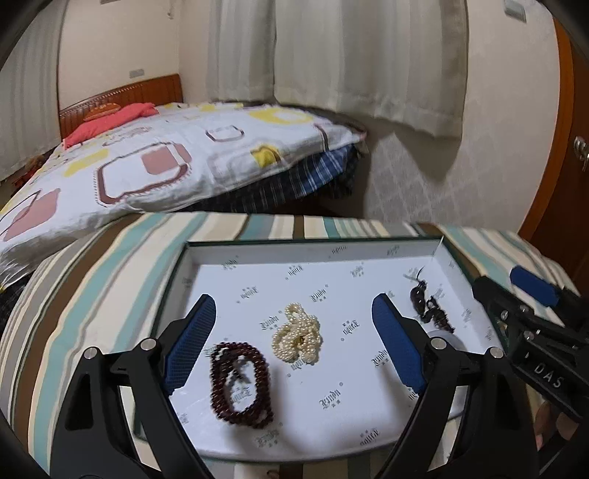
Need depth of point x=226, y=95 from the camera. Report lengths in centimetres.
112.5 cm.
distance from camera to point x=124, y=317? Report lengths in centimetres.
Depth: 18.4 cm.
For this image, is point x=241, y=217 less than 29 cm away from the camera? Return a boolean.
False
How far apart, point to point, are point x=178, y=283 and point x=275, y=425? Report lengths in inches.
They're about 6.4 in apart.
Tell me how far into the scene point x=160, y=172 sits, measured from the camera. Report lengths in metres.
About 0.454 m from the camera.
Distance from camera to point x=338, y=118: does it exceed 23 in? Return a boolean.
True
